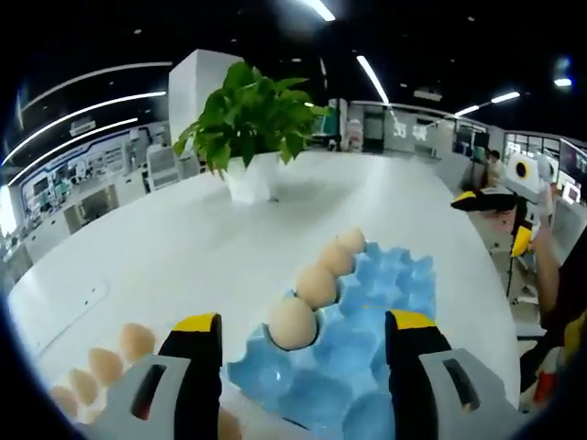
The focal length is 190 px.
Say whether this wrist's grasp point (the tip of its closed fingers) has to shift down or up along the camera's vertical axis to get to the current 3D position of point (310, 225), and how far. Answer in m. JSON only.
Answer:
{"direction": "up", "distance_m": 0.046}

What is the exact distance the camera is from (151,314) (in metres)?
0.17

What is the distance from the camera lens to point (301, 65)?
316.5 centimetres

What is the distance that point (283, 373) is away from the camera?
112 millimetres

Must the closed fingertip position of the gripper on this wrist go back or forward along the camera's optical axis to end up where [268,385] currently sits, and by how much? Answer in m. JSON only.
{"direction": "back", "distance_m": 0.019}

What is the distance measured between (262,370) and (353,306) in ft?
0.33

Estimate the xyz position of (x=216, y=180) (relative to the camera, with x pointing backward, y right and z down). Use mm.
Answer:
(-777, -361, -189)

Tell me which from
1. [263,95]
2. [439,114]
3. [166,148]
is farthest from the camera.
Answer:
[439,114]

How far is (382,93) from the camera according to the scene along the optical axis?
169.34 inches

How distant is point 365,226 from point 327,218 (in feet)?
0.27

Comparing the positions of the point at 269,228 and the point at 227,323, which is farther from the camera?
the point at 269,228

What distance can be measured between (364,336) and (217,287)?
18.9cm

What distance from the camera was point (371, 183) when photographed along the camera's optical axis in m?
0.65

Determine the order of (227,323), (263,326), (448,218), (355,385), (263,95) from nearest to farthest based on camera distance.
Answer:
1. (355,385)
2. (263,326)
3. (227,323)
4. (263,95)
5. (448,218)

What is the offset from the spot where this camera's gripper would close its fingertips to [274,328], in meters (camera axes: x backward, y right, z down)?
(-0.013, -0.018, 0.033)

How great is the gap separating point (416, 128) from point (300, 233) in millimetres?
5942

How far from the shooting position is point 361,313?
16.2cm

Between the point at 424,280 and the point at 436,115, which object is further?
the point at 436,115

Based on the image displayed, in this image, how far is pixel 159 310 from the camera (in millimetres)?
183

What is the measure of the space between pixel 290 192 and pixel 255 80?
32.9cm

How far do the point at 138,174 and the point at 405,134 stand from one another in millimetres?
6190

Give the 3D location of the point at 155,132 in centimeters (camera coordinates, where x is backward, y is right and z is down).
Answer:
(-378.4, -395.1, -249.4)

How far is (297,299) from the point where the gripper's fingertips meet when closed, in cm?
3.3

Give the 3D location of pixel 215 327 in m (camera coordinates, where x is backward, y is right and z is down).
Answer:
(-0.085, -0.044, 0.054)

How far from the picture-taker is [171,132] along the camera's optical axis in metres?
2.76

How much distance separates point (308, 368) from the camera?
4.35 inches

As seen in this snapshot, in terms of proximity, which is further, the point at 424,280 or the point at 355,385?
the point at 424,280
